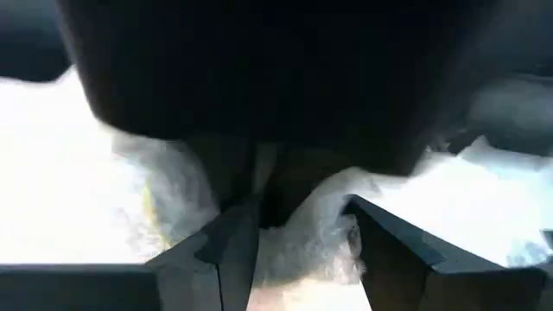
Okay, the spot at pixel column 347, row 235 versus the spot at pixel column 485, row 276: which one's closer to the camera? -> spot at pixel column 485, row 276
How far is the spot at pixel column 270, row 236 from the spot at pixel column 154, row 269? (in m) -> 0.076
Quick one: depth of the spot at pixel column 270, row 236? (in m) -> 0.108
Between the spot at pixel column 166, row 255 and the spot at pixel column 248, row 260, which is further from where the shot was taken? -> spot at pixel column 248, row 260
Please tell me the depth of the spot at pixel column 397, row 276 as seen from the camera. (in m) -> 0.067
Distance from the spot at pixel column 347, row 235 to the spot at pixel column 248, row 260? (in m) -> 0.036
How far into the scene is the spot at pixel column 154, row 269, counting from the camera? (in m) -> 0.034
